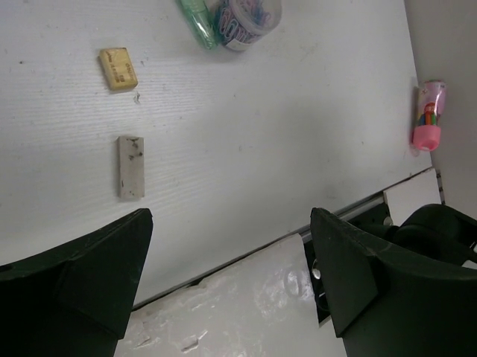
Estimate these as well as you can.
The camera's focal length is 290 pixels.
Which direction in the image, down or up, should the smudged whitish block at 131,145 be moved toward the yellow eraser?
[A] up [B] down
A
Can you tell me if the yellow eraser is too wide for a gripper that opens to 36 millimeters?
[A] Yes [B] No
B
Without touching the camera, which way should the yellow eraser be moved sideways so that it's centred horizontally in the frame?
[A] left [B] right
B
